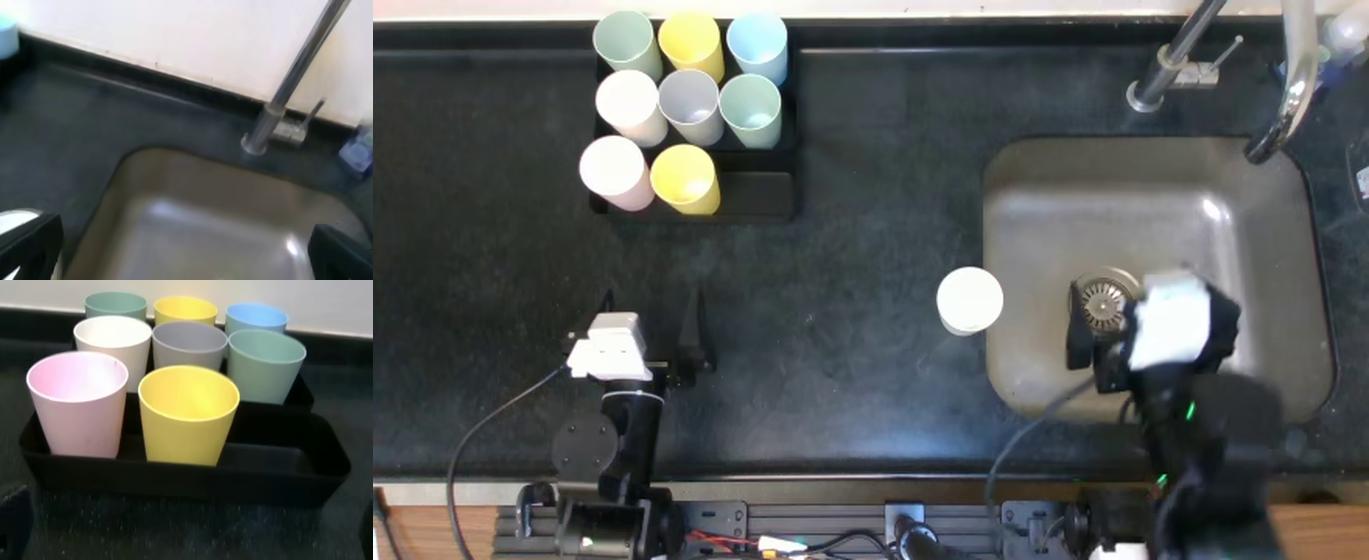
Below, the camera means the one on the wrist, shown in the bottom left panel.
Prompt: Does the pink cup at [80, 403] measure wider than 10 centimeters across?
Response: No

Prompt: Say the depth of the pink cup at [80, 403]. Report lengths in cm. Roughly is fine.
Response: Estimated at 24 centimeters.

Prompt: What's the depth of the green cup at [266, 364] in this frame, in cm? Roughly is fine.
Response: It's about 31 centimeters away.

